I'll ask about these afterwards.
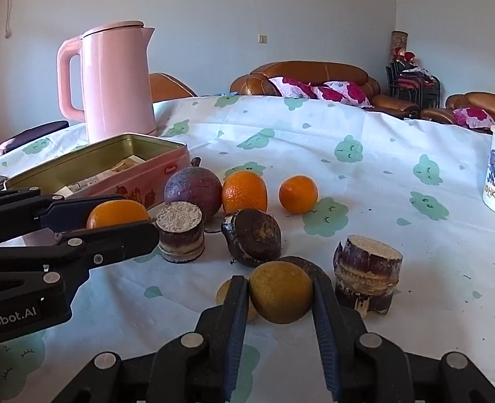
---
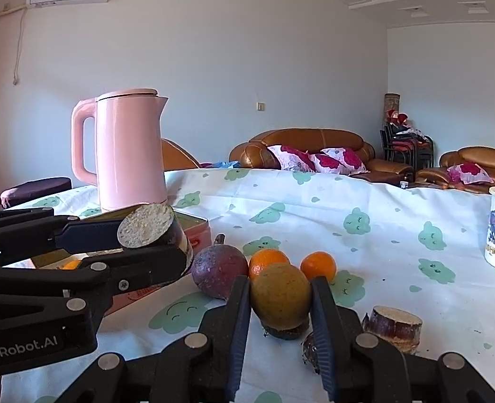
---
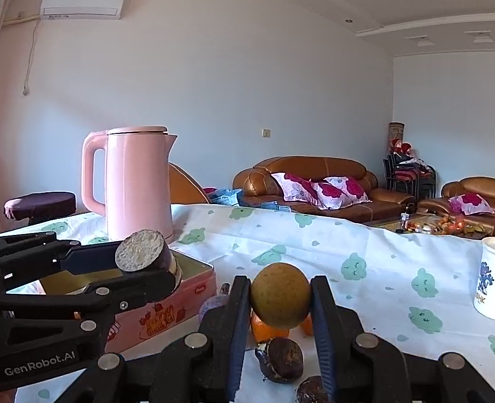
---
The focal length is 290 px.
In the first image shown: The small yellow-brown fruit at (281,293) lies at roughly 10.6 centimeters from the camera.
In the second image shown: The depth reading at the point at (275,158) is 269.3 centimeters.
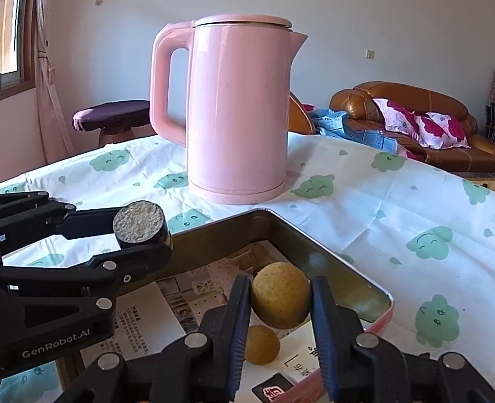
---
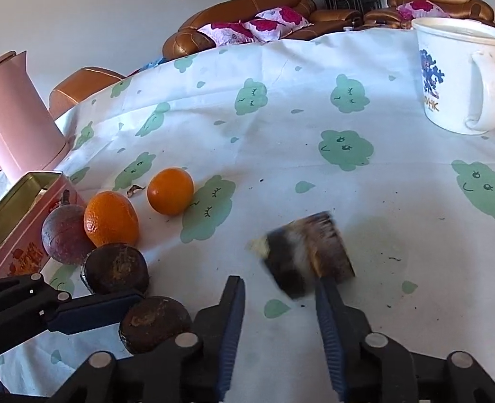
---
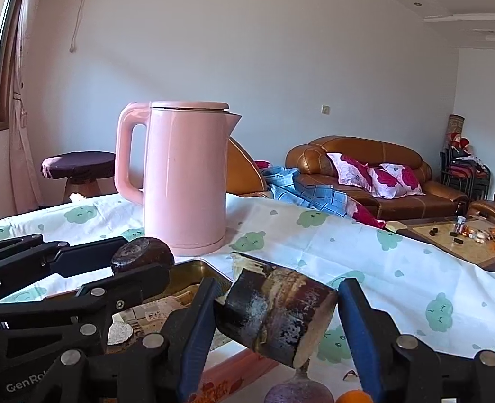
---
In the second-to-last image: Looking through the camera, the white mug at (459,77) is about 17.1 centimeters away.
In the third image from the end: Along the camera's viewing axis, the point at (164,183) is 39.9 centimeters out.
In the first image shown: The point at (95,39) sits 39.3 centimeters from the camera.
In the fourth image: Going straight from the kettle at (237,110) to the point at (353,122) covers 210.4 centimeters.
